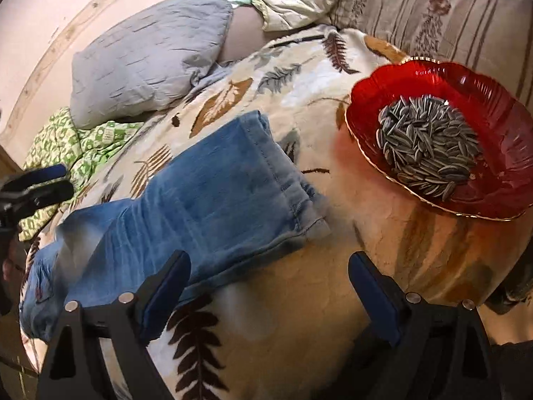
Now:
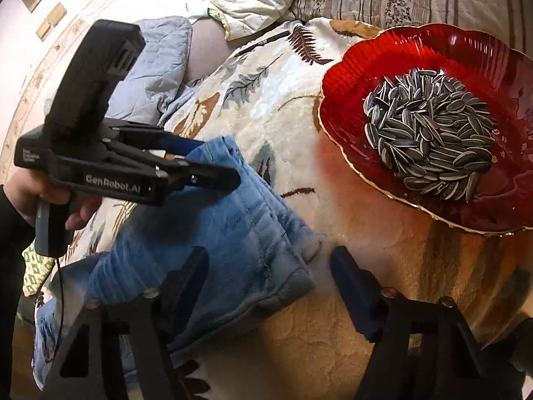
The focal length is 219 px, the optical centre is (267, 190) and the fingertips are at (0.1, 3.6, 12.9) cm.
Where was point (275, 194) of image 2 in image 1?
[297, 169]
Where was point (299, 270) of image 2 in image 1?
[321, 220]
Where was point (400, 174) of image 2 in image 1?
[396, 170]
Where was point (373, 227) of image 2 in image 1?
[370, 204]
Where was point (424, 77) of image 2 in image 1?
[432, 104]
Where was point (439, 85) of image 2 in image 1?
[442, 112]
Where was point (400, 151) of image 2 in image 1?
[399, 154]
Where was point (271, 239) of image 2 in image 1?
[301, 198]
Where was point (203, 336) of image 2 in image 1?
[230, 268]
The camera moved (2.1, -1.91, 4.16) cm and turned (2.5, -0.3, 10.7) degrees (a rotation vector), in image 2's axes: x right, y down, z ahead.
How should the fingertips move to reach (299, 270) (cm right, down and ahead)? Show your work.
Same point in image 1: (321, 220)
Lens distortion: too large to triangulate
Depth by eye ≈ 11.3 cm
Right of the camera ≈ 1.8 cm
Down from the camera ≈ 4.4 cm
Offset = (right, down, depth) - fingertips = (1.8, 4.4, 11.3) - (0.1, 3.6, 12.9) = (1.7, 0.8, -1.6) cm
Is that point where the fingertips would close? yes
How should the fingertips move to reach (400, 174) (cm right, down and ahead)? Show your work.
Same point in image 1: (396, 170)
Lens distortion: too large to triangulate
Depth by eye ≈ 11.7 cm
Right of the camera ≈ 8.2 cm
Down from the camera ≈ -1.0 cm
Offset = (right, down, depth) - fingertips = (8.2, -1.0, 11.7) - (0.1, 3.6, 12.9) = (8.1, -4.6, -1.2) cm
Is that point where the fingertips would close? no
